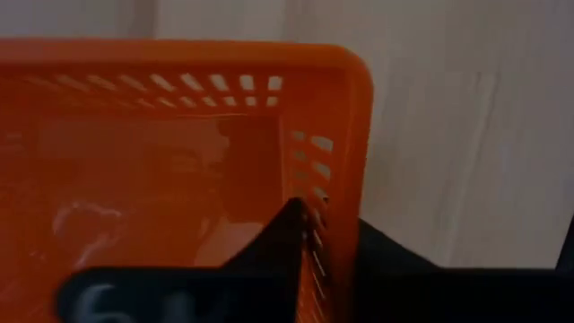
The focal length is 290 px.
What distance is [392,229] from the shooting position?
0.128 meters

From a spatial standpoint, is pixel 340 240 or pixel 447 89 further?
pixel 447 89

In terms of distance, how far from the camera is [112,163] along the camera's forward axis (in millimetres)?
113

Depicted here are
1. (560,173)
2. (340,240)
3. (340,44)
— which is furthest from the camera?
(560,173)

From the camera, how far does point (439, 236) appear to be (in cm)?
13.1

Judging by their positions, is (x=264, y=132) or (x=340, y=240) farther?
(x=264, y=132)

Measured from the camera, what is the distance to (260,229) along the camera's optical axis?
123 millimetres

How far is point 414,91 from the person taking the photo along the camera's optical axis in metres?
0.119

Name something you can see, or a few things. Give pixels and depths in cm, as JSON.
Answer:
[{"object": "orange basket", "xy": [319, 235], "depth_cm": 8.7}]

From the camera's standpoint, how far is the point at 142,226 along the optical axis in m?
0.119

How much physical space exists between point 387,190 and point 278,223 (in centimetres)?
6.3

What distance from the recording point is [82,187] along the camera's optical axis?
0.114 metres

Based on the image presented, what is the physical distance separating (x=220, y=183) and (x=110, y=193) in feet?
0.143

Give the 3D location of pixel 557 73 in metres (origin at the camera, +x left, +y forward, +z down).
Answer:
(-0.115, 0.124, -0.039)

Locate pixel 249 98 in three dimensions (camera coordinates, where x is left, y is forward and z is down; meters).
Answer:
(0.013, 0.100, -0.023)

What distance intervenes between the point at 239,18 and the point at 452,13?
84 millimetres

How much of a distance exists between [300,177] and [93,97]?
78 mm

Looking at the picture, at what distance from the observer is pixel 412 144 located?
0.122 meters
